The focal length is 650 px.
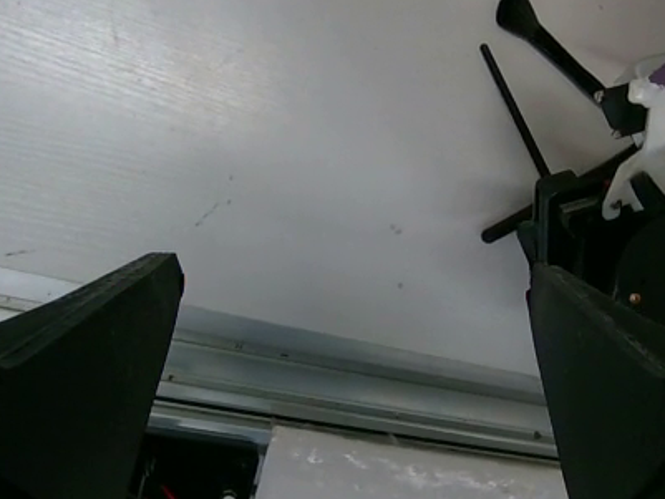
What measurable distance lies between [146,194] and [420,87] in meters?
0.196

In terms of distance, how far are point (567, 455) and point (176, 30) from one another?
0.369 m

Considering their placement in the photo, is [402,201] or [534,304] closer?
[534,304]

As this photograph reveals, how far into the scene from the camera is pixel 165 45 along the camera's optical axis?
1.348 feet

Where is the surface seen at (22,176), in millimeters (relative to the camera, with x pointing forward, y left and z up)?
(412, 191, 45)

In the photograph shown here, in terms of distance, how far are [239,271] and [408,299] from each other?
121 mm

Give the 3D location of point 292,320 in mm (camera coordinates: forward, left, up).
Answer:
(459, 27, -49)

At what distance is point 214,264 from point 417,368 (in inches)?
6.55

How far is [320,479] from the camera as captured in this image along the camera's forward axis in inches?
18.71

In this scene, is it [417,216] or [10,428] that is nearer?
[10,428]

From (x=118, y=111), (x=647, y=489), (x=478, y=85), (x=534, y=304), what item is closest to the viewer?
(x=647, y=489)

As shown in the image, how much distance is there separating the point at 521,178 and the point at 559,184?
14.6 centimetres

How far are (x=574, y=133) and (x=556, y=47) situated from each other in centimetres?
6.5

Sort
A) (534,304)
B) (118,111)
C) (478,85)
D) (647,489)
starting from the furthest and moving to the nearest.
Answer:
(478,85)
(118,111)
(534,304)
(647,489)

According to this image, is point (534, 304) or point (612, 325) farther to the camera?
point (534, 304)

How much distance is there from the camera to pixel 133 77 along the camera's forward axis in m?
0.411

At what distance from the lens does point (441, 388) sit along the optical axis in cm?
49.6

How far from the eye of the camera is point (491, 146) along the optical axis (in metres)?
0.459

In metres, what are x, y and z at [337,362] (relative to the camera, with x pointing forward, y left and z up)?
(0.475, -0.004, -0.080)

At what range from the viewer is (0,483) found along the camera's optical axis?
86 millimetres

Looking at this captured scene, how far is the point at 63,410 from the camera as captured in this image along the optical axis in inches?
4.02

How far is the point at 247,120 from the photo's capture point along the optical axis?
0.428 metres

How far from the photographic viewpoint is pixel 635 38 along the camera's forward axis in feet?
1.520
